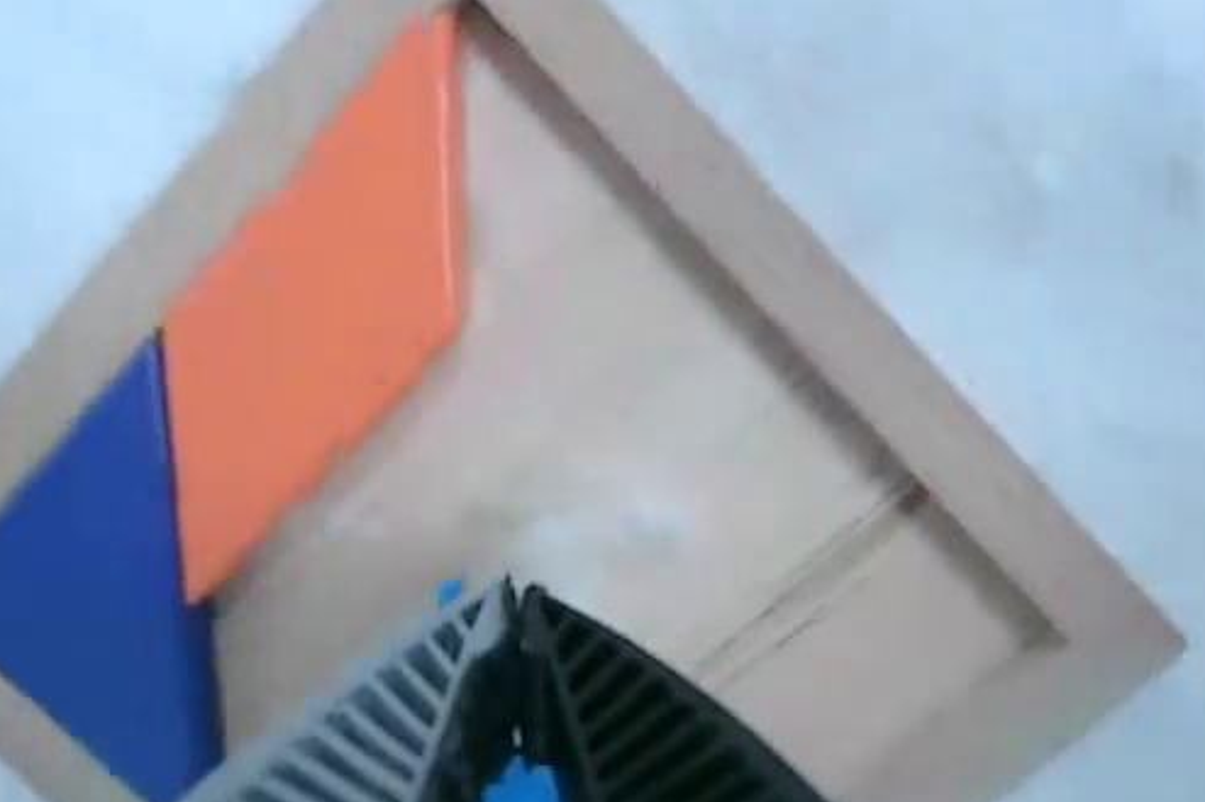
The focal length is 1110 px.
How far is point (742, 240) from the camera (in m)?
0.121
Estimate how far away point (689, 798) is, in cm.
9.6
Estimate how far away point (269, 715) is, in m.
0.140
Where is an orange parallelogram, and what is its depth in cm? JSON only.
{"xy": [315, 320], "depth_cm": 12.2}
